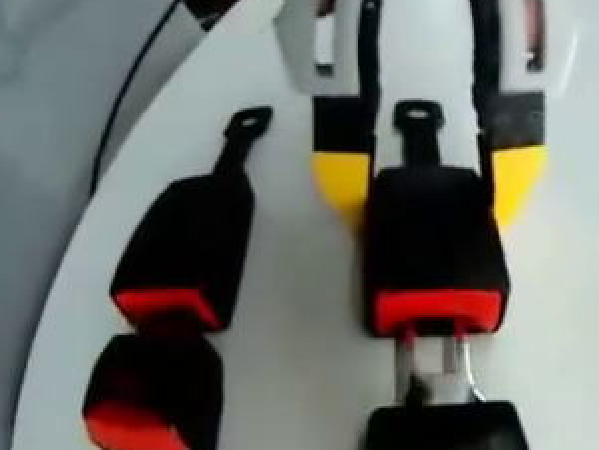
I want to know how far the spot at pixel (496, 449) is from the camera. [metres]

0.097

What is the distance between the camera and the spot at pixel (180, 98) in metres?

0.321

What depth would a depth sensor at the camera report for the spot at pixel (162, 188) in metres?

0.248

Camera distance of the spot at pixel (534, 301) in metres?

0.149

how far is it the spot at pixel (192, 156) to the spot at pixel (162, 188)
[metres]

0.029

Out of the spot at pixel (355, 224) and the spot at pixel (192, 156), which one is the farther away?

spot at pixel (192, 156)

